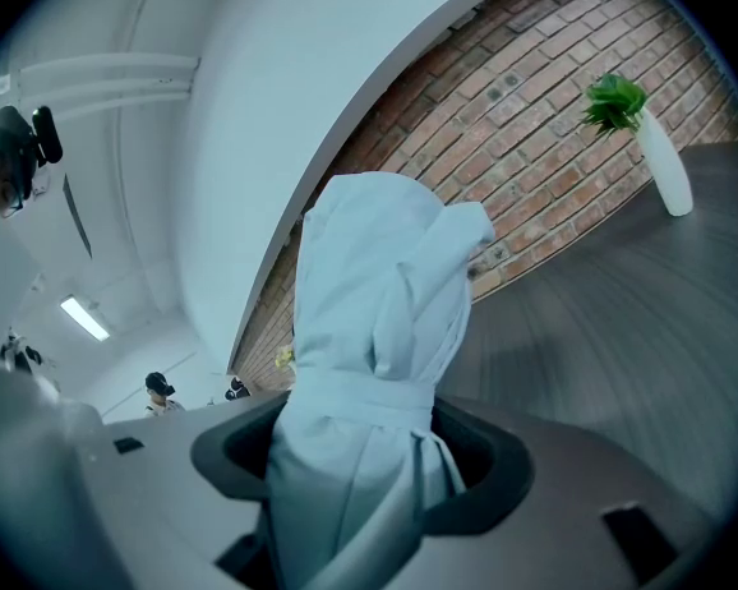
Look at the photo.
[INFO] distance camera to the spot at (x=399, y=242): 3.8 inches
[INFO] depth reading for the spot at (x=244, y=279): 39.5 inches
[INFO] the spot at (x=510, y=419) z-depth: 2.5 inches
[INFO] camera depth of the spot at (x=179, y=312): 114.7 inches
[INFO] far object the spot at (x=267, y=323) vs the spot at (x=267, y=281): the spot at (x=267, y=323)
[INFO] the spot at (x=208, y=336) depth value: 91.2 inches
